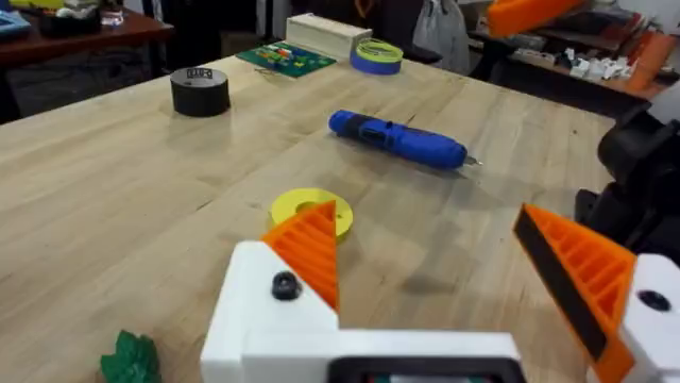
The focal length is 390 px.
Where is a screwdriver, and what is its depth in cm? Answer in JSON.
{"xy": [428, 148], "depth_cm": 54.2}
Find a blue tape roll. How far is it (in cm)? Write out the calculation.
Position in the image: (369, 67)
Edges: (351, 60), (398, 70)
Apparent size = sqrt((398 - 351)^2 + (70 - 60)^2) = 48 px
Physical size: about 11.2 cm
Distance from the camera = focal length * physical size / apparent size = 390 * 11.2 / 48 = 91.0 cm
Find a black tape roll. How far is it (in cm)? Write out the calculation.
Position in the image: (199, 83)
Edges: (172, 92), (227, 92)
Apparent size = 227 - 172 = 55 px
Physical size: about 8.0 cm
Distance from the camera = focal length * physical size / apparent size = 390 * 8.0 / 55 = 56.7 cm
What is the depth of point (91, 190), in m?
0.43
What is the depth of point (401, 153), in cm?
56.3
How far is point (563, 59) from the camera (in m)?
1.70
